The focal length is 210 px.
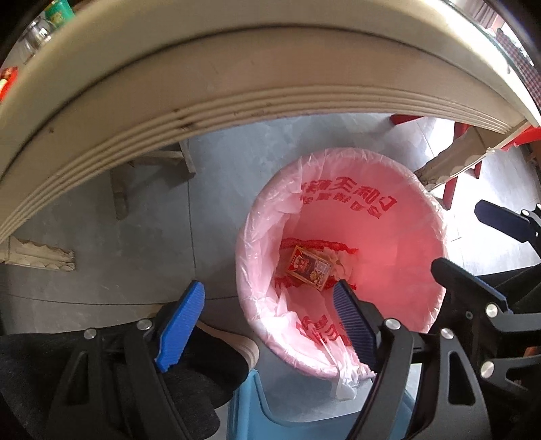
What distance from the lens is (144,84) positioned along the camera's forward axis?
7.3 cm

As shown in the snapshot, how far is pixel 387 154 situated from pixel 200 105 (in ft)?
1.938

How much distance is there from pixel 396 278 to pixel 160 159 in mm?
550

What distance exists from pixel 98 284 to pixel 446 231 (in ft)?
2.596

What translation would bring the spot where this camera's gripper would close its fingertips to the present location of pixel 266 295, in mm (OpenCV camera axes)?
(-2, 40, 92)

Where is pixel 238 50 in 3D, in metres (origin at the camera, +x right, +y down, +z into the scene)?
(-0.015, -0.086, 0.072)

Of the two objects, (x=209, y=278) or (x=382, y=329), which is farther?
(x=209, y=278)

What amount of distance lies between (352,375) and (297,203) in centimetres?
21.5

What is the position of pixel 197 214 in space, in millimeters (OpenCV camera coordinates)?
(-171, -36, 486)

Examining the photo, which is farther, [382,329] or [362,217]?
[362,217]

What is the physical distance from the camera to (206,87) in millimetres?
92

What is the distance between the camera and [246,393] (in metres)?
0.300

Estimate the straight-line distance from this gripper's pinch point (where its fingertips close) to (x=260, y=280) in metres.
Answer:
0.094

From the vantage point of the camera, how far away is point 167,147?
0.532 metres

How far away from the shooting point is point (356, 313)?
8.3 cm

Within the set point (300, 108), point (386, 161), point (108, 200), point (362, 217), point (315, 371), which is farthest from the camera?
point (108, 200)

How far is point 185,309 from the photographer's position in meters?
0.088

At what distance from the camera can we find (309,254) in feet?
1.350

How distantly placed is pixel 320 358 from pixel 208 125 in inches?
9.41

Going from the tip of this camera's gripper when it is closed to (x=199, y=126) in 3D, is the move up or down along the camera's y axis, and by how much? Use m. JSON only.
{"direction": "up", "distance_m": 0.105}

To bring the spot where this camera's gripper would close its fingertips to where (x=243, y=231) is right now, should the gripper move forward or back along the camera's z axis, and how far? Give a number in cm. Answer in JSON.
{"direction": "forward", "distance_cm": 6.5}

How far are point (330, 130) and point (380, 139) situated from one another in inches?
6.53

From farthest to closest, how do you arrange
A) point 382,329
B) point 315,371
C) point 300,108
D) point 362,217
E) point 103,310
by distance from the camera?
point 103,310 → point 362,217 → point 315,371 → point 300,108 → point 382,329

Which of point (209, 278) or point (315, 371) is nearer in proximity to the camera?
point (315, 371)

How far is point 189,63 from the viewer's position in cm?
7.2

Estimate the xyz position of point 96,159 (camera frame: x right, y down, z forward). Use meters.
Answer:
(-0.128, -0.051, 0.108)

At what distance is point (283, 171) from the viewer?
210 mm
